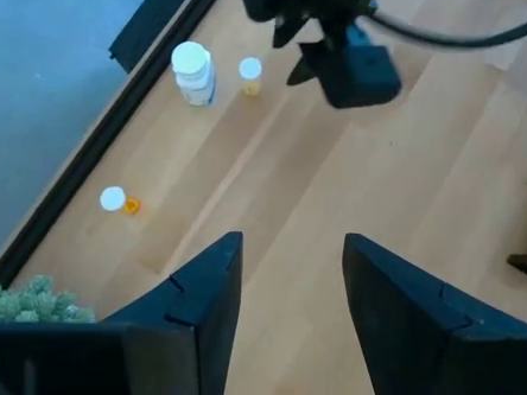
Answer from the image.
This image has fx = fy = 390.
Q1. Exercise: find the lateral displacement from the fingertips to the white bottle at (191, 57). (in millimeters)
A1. Left by 86 millimeters

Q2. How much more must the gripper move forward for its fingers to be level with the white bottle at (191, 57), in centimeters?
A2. 34.9 centimeters

